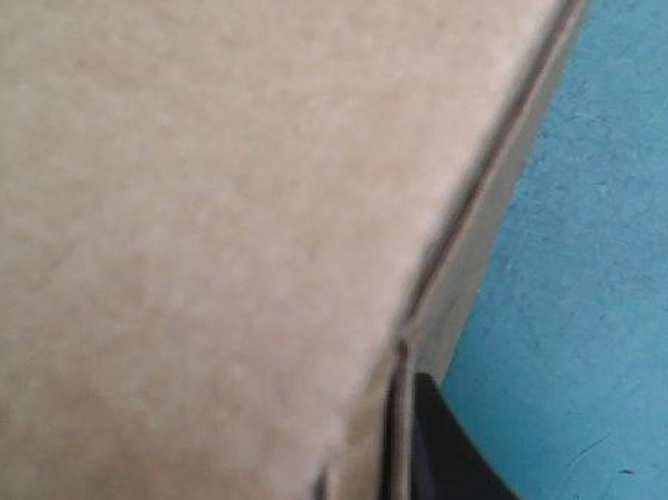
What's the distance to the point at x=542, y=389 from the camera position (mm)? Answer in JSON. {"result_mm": 251}
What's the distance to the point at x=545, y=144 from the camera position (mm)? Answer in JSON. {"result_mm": 264}
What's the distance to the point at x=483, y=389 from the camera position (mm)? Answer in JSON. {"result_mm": 254}
